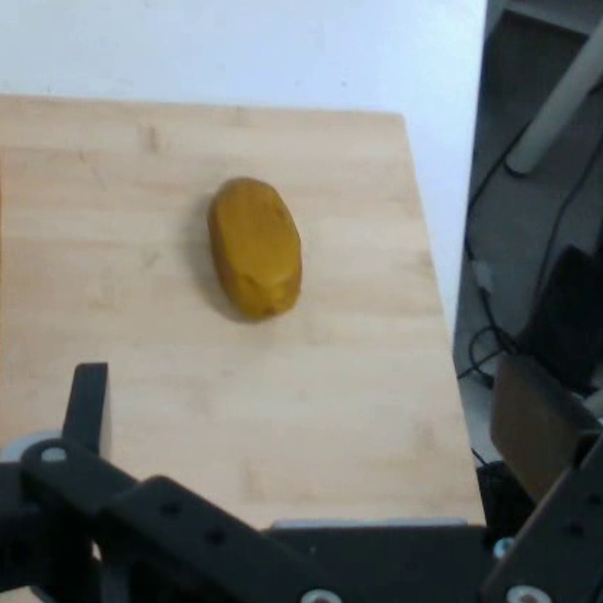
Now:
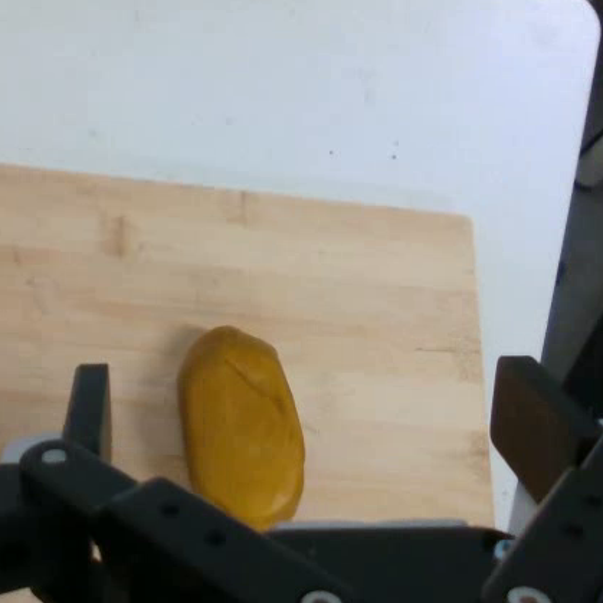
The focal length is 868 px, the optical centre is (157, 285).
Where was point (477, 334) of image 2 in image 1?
[416, 188]
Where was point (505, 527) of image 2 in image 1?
[451, 317]
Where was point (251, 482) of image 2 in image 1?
[266, 262]
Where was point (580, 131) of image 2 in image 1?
[478, 63]
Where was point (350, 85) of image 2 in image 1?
[306, 38]
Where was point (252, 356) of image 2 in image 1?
[259, 188]
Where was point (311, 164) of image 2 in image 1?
[284, 92]
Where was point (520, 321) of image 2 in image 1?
[447, 187]
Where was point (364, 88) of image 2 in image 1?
[317, 40]
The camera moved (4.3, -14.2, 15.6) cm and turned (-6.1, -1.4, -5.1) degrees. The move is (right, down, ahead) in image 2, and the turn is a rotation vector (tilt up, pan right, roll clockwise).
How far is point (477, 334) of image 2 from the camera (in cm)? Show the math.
Match in image 1: (416, 188)
Lens distortion: small
Corrected for the turn = (416, 188) rotated by (6.1, 1.4, 5.1) degrees = (456, 117)
Shift in y = 117 − 334 = -217 px
Pixels from centre = 117 − 285 = -168 px
Depth = (focal length × move down − pixels from centre × move ahead) / shift = (868 × (-14.2) − (-168) × 15.6) / (-217) = (-12325.6 − (-2620.8)) / (-217) = -9704.8 / (-217) = 44.7 cm
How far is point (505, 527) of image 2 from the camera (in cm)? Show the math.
Match in image 1: (451, 317)
Lens distortion: small
Corrected for the turn = (451, 317) rotated by (6.1, 1.4, 5.1) degrees = (475, 252)
Shift in y = 252 − 527 = -275 px
Pixels from centre = 252 − 285 = -33 px
Depth = (focal length × move down − pixels from centre × move ahead) / shift = (868 × (-14.2) − (-33) × 15.6) / (-275) = (-12325.6 − (-514.8)) / (-275) = -11810.8 / (-275) = 42.9 cm
